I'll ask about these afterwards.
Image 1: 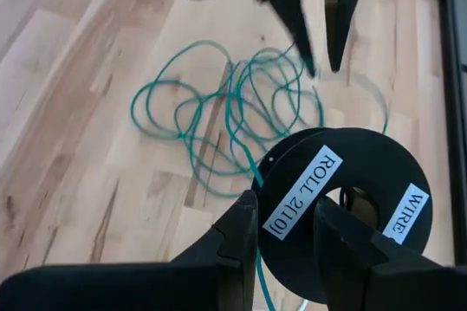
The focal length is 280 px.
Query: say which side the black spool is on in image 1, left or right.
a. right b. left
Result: a
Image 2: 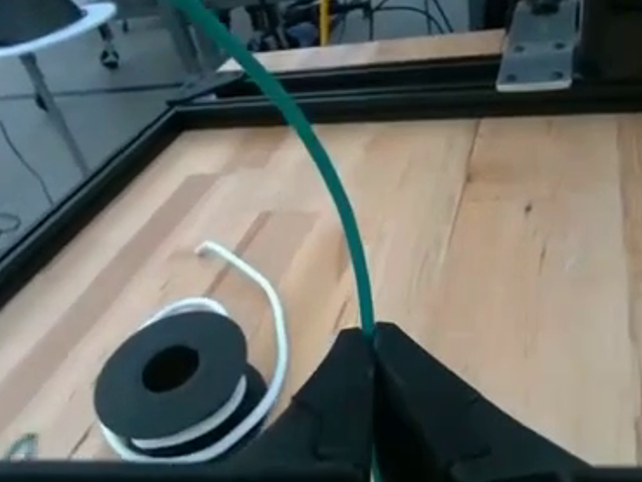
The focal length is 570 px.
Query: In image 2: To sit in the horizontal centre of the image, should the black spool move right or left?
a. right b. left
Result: a
